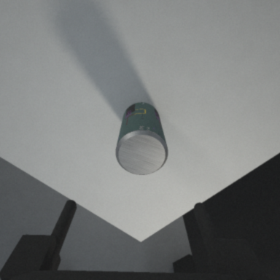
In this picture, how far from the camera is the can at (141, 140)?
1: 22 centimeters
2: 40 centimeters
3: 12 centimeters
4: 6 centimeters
1
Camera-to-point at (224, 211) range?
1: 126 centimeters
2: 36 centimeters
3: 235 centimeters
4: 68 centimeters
4
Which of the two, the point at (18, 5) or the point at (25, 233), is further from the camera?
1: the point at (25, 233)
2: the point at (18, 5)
1
